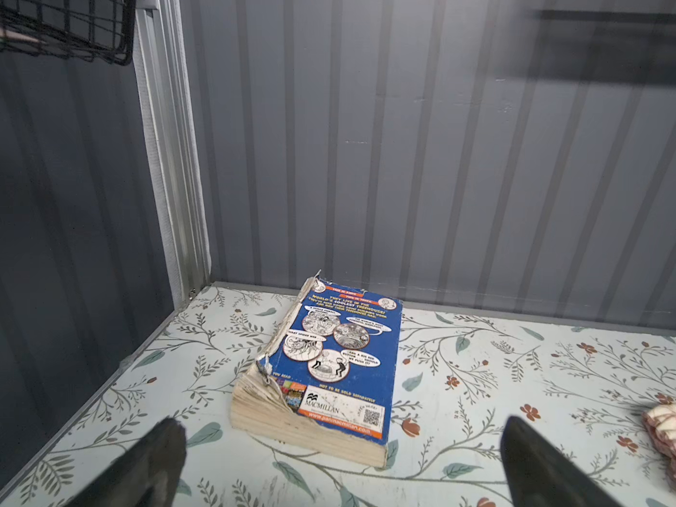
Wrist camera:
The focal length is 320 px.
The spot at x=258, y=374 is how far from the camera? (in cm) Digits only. 28.3
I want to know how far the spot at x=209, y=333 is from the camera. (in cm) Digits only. 38.1
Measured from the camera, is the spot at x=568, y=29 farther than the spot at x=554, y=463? Yes
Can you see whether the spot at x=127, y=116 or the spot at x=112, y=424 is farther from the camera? spot at x=127, y=116
